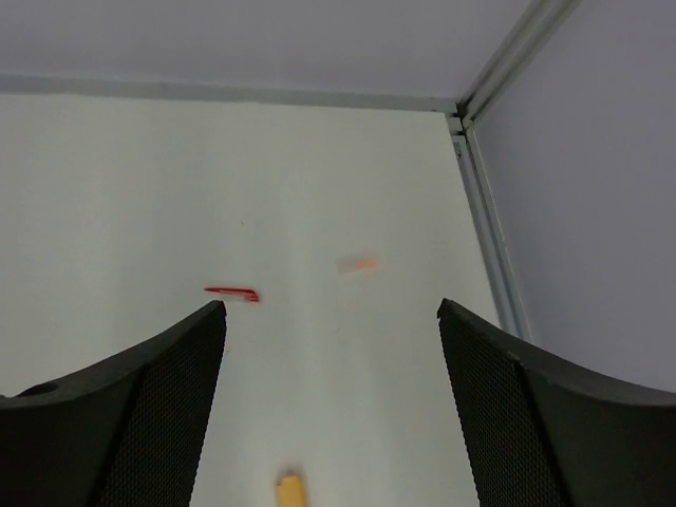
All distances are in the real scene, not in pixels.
From the spot at pixel column 277, row 416 to the spot at pixel column 648, row 346 it is 33 centimeters.
The spot at pixel column 334, row 17 is at a depth of 43 centimeters.
The scene depth at the spot at pixel column 560, row 240 is 45 centimeters.
The spot at pixel column 334, row 17 and the spot at pixel column 283, row 99 are 11 centimeters apart.
The photo places the spot at pixel column 469, row 475 at a depth of 39 centimeters.
Checking the spot at pixel column 631, row 206 against the spot at pixel column 283, row 99, the farther from the camera turns out to be the spot at pixel column 283, row 99.
In the real scene, the spot at pixel column 469, row 475 and the spot at pixel column 560, row 240 are separated by 26 centimeters, point to point.
